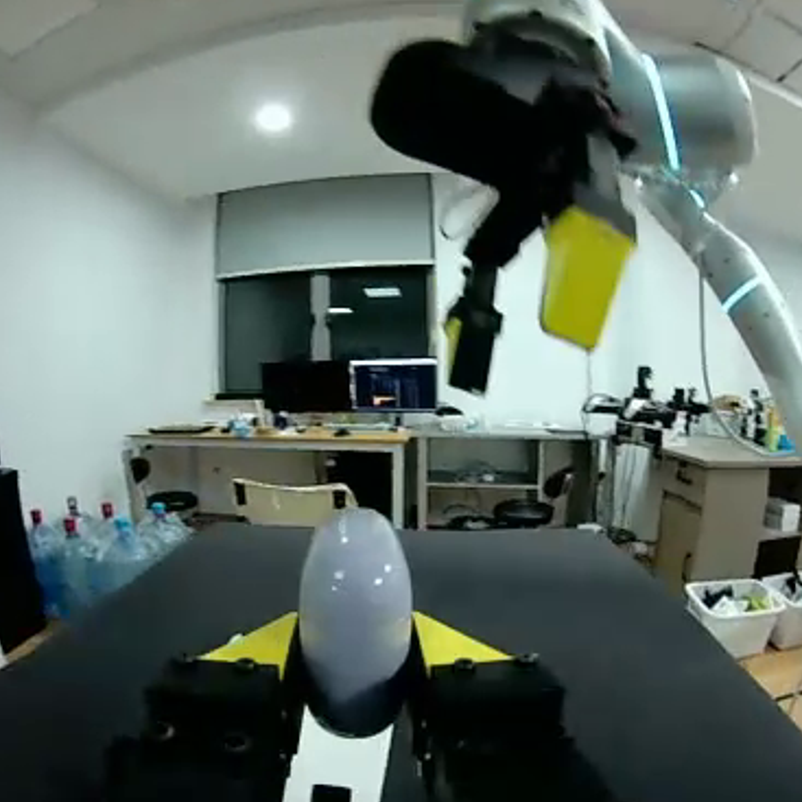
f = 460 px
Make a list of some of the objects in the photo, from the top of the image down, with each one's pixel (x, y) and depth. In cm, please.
- computer monitor: [385, 385]; 266.6 cm
- computer monitor: [309, 385]; 274.3 cm
- wooden desk: [394, 444]; 222.6 cm
- wooden chair: [256, 501]; 162.8 cm
- water bottle: [44, 549]; 155.4 cm

